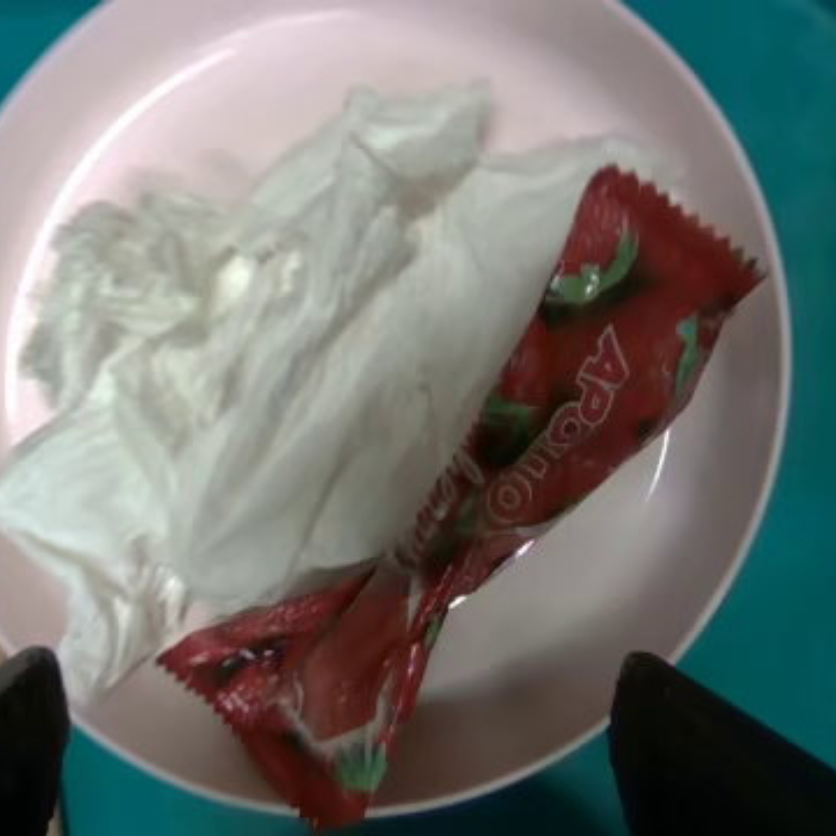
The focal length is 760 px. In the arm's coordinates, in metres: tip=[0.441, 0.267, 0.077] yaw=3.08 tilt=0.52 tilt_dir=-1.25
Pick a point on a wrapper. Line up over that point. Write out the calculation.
Wrapper: pixel (307, 669)
Going straight down, the gripper lands at: (384, 619)
Offset right in the image ≈ -0.016 m
Offset up in the image ≈ -0.012 m
Image right, in the arm's axes = (cos(yaw), sin(yaw)) = (cos(3.08), sin(3.08)) = (-0.998, 0.062)
Image up, in the arm's axes = (-sin(yaw), cos(yaw)) = (-0.062, -0.998)
Move = offset right * image right + offset up * image up = -0.016 * (-0.998, 0.062) + (-0.012) * (-0.062, -0.998) = (0.017, 0.011) m
Target = tip + move = (0.441, 0.267) + (0.017, 0.011) = (0.458, 0.278) m
Length of the move = sqrt(0.017^2 + 0.011^2) = 0.02025 m
Lined up before moving (within 0.02 m)? 0.02025 >= 0.02, so no
